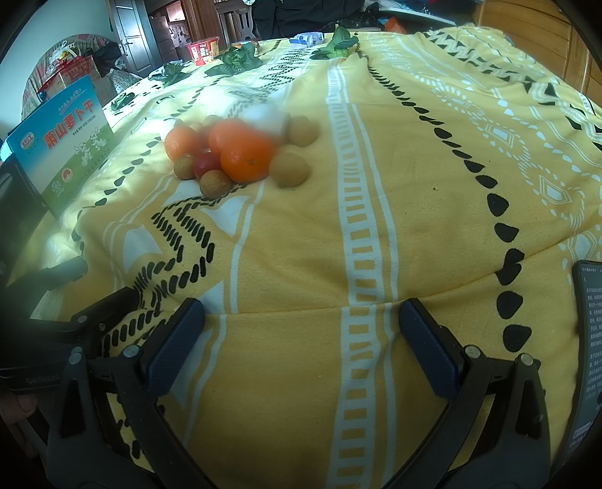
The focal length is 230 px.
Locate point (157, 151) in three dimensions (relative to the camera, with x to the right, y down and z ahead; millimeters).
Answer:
(-167, -106, 227)

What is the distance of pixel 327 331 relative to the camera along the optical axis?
0.090m

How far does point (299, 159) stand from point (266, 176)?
3.1 centimetres

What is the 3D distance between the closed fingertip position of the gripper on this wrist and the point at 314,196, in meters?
0.064

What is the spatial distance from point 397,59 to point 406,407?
2.085ft

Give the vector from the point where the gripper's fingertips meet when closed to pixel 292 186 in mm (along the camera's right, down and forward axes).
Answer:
(-4, -72, 22)

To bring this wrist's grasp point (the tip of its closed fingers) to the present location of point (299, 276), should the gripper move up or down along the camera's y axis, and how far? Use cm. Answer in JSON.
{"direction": "up", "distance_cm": 1.9}

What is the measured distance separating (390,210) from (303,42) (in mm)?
839

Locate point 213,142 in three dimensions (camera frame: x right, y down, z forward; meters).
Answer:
(-0.074, -0.085, 0.182)

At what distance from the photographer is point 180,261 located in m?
0.118

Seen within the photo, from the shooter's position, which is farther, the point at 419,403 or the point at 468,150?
the point at 468,150

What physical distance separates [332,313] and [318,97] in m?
0.261

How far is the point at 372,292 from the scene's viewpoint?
97 mm

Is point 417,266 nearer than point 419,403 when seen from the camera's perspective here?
No

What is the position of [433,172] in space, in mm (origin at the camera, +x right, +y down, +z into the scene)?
(87, -43, 124)

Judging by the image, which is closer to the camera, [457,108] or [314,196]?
[314,196]

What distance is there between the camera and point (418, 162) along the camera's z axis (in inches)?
5.24

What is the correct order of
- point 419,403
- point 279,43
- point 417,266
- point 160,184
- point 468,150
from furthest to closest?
point 279,43 > point 160,184 > point 468,150 > point 417,266 > point 419,403

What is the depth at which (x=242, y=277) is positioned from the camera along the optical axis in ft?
0.343

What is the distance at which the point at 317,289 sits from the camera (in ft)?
0.335

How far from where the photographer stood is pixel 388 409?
0.223 feet

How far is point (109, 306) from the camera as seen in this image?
9.8cm

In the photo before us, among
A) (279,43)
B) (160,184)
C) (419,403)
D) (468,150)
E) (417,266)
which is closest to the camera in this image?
(419,403)

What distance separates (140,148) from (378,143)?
0.278m

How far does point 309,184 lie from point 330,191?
19 mm

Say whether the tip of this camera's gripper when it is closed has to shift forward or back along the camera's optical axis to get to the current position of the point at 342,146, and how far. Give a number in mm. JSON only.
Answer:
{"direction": "forward", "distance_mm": 34}

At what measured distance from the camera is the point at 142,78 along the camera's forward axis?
130.6 centimetres
